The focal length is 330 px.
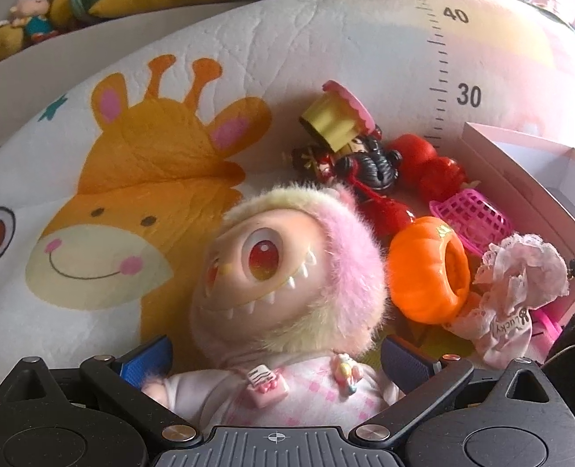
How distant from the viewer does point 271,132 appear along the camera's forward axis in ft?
0.956

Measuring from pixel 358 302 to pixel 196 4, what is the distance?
899 mm

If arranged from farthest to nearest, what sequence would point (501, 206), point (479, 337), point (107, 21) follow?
point (107, 21)
point (501, 206)
point (479, 337)

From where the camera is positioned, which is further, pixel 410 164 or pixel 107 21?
pixel 107 21

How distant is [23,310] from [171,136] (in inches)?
7.71

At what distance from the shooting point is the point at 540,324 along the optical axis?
165 mm

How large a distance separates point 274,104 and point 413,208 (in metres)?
0.150

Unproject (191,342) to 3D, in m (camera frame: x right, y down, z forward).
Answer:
(-0.052, 0.059, 0.167)

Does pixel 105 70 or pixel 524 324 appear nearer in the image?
pixel 524 324

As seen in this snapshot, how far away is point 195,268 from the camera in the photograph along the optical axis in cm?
21.5

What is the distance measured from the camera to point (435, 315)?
0.159 m

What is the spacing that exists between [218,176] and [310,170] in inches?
3.67

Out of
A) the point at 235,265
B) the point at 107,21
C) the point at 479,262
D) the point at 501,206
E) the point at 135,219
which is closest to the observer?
the point at 235,265

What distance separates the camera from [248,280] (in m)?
0.110

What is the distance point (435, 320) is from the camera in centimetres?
16.1

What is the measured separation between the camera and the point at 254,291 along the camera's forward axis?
10.8 centimetres

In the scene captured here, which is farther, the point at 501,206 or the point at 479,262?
the point at 501,206

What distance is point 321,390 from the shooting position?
9.7cm

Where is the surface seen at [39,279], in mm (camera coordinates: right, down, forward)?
(-192, 32, 202)

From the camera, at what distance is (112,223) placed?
255 millimetres

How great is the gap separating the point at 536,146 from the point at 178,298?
394 mm

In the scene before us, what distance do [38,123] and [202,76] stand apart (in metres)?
0.195

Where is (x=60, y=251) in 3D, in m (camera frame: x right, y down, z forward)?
(-0.187, 0.012, 0.226)
